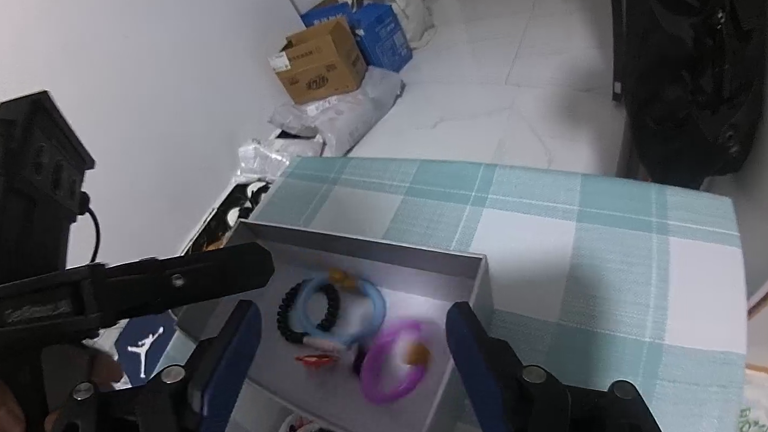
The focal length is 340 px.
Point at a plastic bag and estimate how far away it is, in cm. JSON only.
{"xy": [341, 120], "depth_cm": 102.4}
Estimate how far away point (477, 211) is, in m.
0.24
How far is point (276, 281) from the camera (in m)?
0.27
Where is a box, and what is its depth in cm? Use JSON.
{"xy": [320, 61], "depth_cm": 99.5}
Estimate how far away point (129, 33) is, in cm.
70.9
